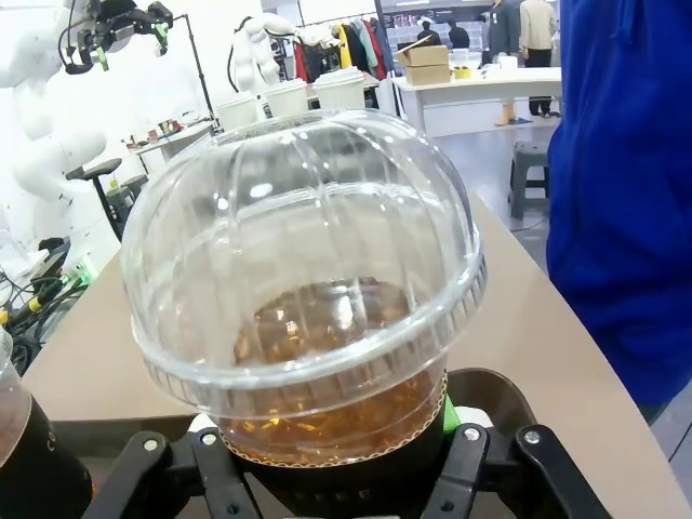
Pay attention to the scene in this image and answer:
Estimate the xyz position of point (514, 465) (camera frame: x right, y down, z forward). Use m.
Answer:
(0.043, 0.050, 0.086)

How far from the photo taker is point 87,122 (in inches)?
28.70

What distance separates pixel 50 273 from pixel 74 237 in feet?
0.765

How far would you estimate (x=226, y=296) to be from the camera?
0.266 ft

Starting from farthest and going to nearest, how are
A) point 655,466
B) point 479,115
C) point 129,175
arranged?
point 479,115 → point 129,175 → point 655,466

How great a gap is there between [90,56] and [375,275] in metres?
0.577

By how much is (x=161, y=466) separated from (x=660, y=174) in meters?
0.424

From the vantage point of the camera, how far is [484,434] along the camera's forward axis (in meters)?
0.093

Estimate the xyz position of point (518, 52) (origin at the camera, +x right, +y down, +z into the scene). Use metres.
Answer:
(2.044, -2.594, 3.857)

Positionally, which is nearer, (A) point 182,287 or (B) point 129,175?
(A) point 182,287

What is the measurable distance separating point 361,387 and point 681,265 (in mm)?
386

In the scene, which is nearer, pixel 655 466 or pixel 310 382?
pixel 310 382

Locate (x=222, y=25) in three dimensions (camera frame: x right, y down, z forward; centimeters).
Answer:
(-95.8, -188.2, 250.1)

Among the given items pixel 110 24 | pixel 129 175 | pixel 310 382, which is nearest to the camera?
pixel 310 382

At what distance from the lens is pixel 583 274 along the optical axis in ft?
1.294

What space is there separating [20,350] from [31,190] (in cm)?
35.9

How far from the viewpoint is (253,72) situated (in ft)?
7.328

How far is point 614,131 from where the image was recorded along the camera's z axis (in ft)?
1.008

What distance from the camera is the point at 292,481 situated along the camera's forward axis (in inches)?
3.44

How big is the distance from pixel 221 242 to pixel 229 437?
0.048 m

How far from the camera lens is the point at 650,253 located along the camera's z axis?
0.308 m

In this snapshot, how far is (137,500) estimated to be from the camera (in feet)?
0.249

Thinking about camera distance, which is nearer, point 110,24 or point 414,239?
point 414,239
